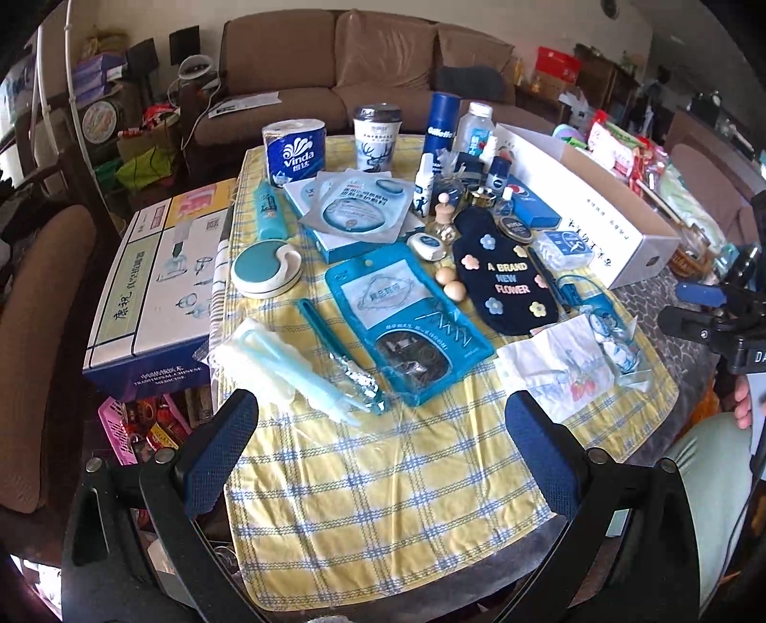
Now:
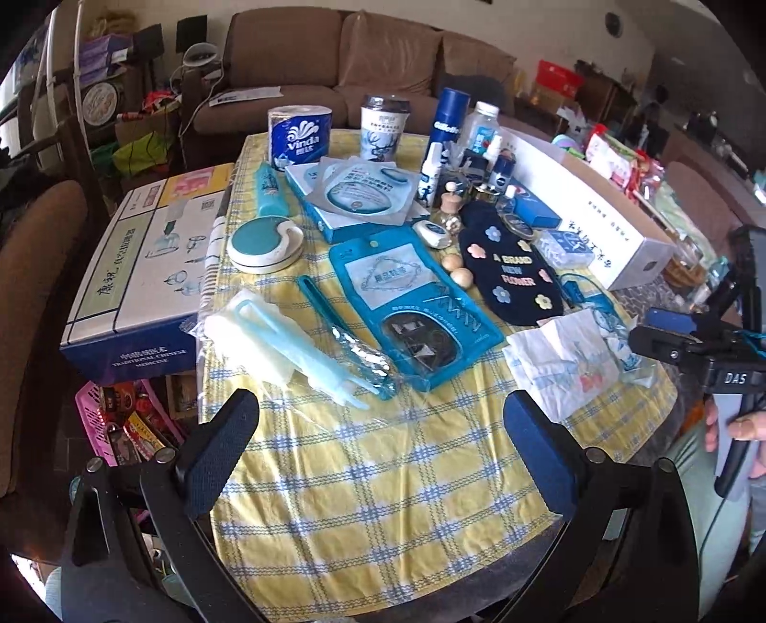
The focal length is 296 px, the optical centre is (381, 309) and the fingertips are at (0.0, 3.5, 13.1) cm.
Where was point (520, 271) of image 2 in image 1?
[515, 278]
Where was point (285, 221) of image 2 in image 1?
[283, 245]
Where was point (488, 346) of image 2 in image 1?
[478, 359]
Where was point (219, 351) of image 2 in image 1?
[229, 377]
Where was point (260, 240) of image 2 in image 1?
[261, 266]
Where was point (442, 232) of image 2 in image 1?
[437, 244]
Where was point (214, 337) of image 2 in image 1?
[224, 364]
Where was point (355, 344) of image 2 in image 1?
[349, 367]
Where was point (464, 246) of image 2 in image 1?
[458, 257]
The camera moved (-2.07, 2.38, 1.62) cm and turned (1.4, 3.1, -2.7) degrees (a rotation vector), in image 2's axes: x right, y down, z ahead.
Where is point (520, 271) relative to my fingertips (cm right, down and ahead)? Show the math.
Match in image 1: (515, 278)
Lens distortion: too large to triangulate
Estimated depth: about 31.9 cm
Right of the camera: about 16.4 cm
Down from the camera: about -4.5 cm
From the fingertips = (right, down, depth) - fingertips = (16.4, -4.5, 31.9) - (0.0, 3.5, 13.1) = (16.4, -8.0, 18.8) cm
Is that point where the fingertips would close? no
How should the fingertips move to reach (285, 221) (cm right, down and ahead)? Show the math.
Match in image 1: (283, 245)
Lens distortion: too large to triangulate
Estimated depth: about 28.7 cm
Right of the camera: about -9.9 cm
Down from the camera: about -9.1 cm
From the fingertips = (right, down, depth) - fingertips = (-9.9, -9.1, 28.7) - (0.0, 3.5, 13.1) = (-9.9, -12.6, 15.6) cm
Is that point where the fingertips would close? no
